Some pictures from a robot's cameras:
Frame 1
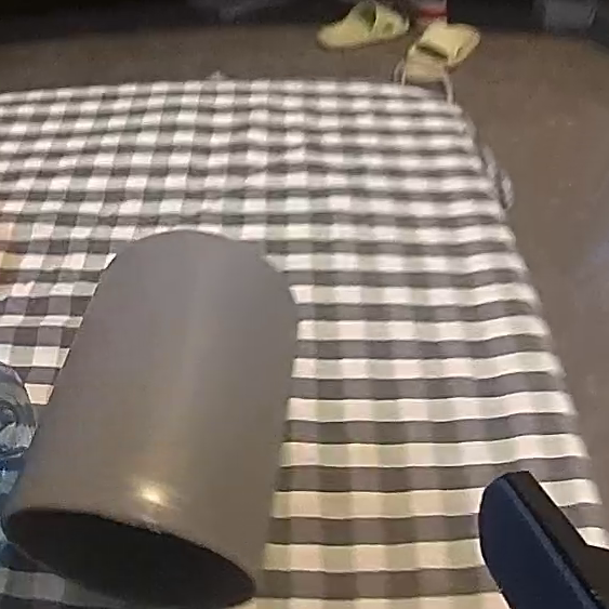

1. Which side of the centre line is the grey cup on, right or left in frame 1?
left
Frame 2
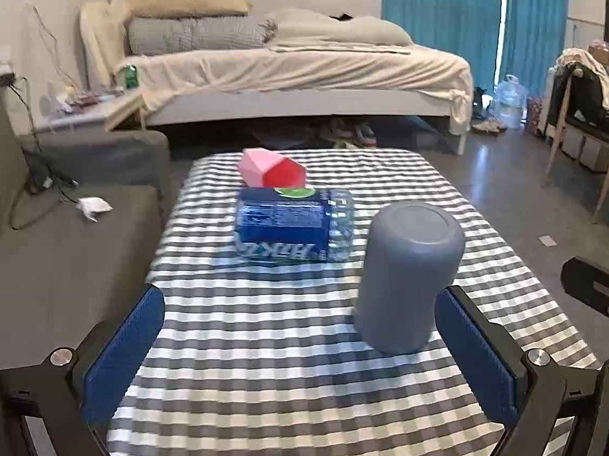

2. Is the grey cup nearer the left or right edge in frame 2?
right
